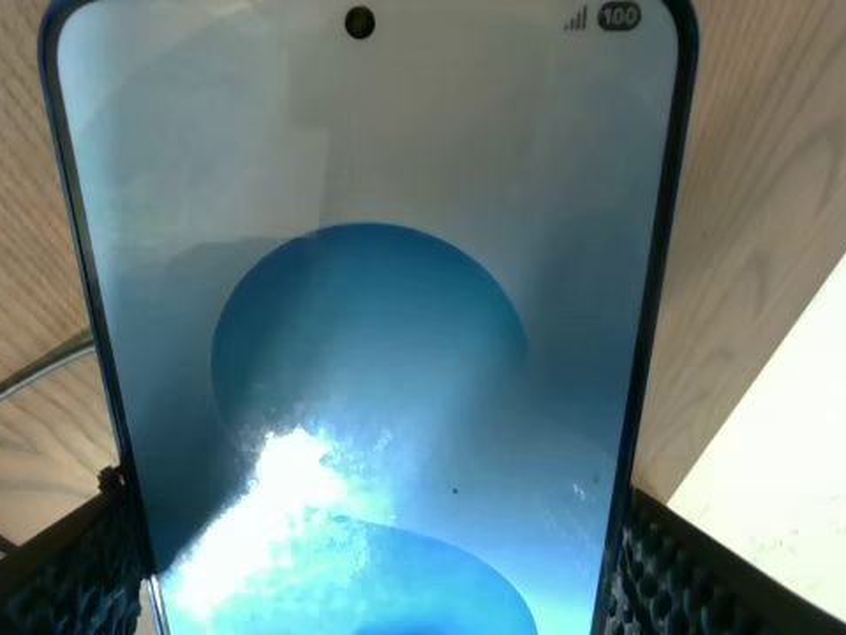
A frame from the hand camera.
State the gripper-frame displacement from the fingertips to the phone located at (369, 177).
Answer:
left 0.0 inches, up 2.2 inches, back 0.0 inches
